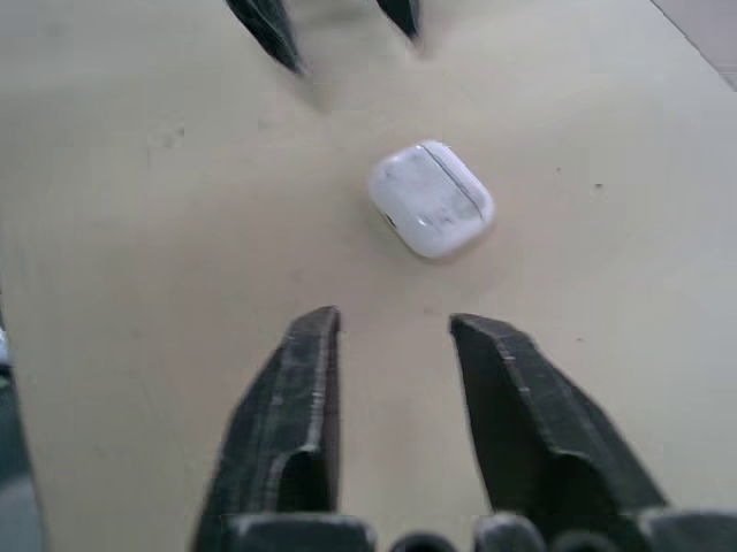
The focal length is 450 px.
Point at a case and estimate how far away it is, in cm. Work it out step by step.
Location: (431, 199)
Endpoints: (394, 153), (468, 243)
Apparent span = sqrt((468 - 394)^2 + (243 - 153)^2) = 117 px
Real span ≈ 5.3 cm
Distance = focal length * real span / apparent span = 450 * 5.3 / 117 = 20.4 cm
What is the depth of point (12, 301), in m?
0.168
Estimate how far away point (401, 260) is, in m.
0.190
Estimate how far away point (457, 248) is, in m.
0.194
